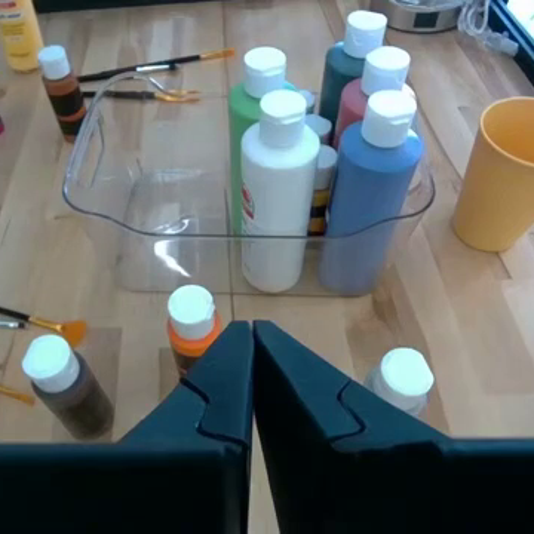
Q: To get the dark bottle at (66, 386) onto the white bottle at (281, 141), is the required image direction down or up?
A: Up
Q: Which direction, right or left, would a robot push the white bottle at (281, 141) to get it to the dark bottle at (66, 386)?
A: Left
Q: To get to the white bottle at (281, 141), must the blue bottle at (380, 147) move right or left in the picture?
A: Left
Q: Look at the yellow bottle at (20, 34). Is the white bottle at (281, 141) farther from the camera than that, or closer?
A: Closer
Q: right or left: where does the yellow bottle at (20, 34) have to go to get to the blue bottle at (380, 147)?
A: Right
